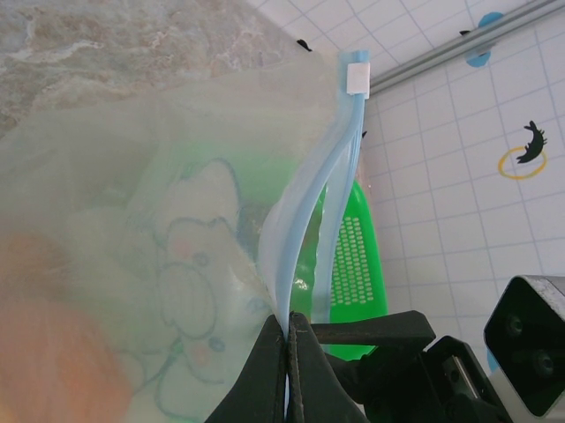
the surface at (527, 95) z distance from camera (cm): 69.0
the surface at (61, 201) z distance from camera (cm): 31.1
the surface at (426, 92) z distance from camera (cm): 82.4
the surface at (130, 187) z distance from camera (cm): 35.1
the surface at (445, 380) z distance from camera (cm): 18.3
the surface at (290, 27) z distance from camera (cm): 69.0
